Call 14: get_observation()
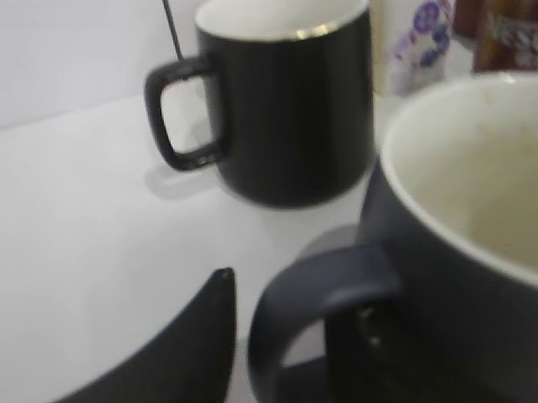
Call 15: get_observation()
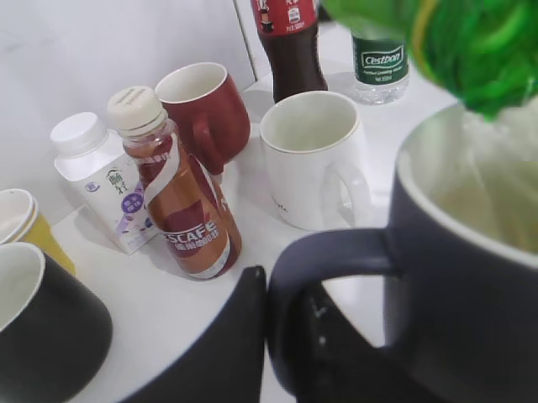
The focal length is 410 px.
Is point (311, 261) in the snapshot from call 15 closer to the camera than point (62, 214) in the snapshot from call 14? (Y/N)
Y
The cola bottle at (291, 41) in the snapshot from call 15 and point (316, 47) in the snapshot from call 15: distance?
1.4 in
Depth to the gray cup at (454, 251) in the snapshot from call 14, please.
3.1 in
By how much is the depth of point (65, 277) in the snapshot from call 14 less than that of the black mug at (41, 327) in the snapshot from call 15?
2.8 in
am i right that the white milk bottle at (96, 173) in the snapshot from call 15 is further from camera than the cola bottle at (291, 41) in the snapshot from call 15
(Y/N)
N
